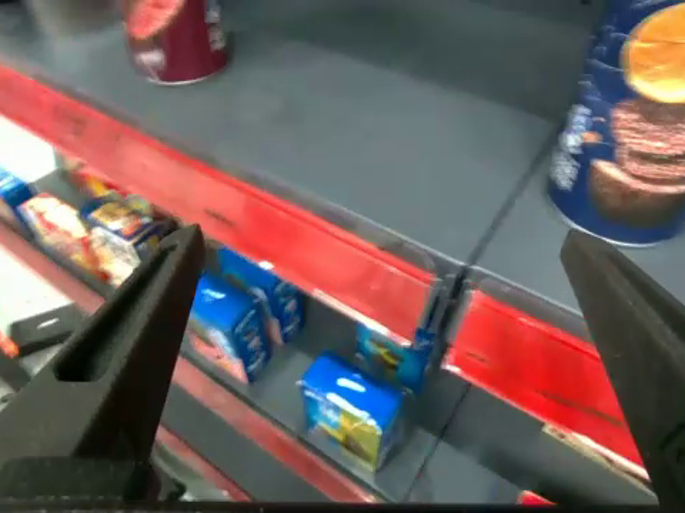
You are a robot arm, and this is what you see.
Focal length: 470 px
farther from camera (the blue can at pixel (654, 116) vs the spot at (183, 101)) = spot at (183, 101)
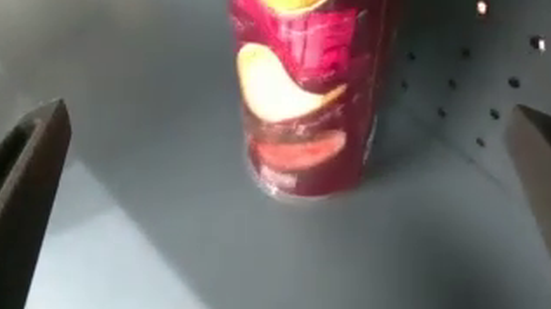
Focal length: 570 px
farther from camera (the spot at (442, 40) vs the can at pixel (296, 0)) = spot at (442, 40)
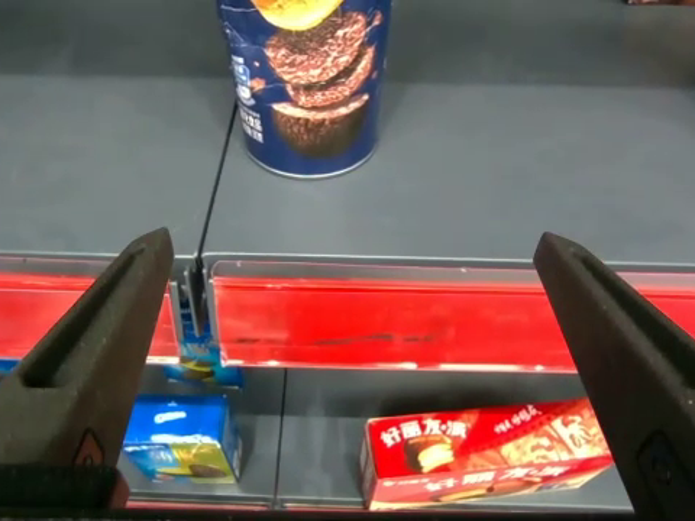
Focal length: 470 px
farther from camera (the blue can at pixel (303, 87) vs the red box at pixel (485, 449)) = red box
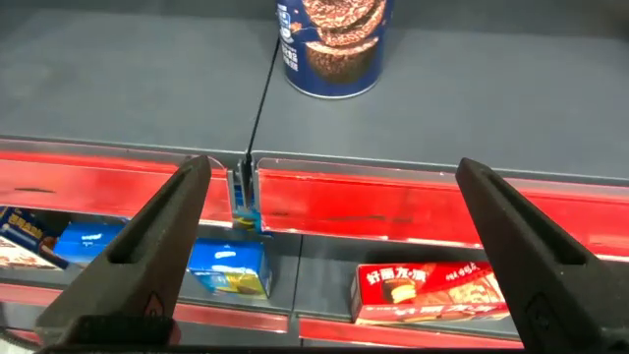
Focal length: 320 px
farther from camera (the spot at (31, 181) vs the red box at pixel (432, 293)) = red box at pixel (432, 293)
